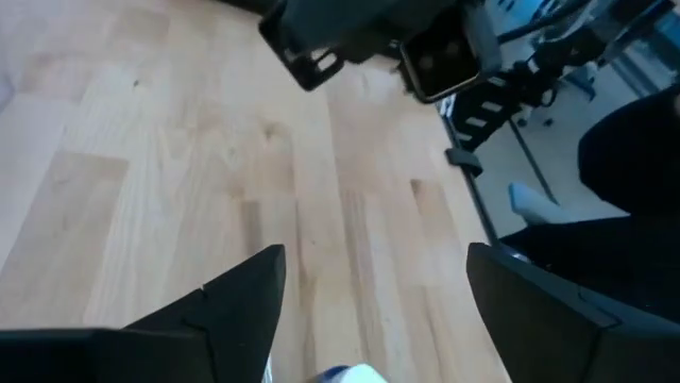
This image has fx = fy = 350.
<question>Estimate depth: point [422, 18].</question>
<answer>0.162 meters</answer>
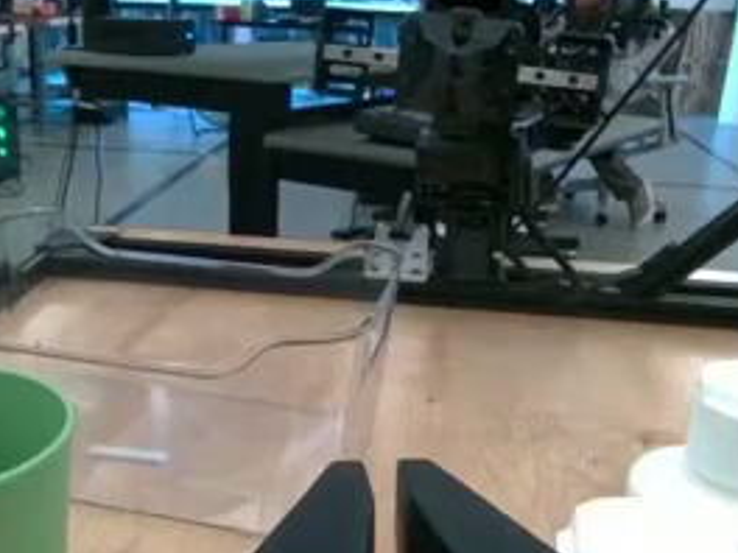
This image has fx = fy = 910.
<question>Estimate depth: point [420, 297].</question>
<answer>0.758 meters</answer>
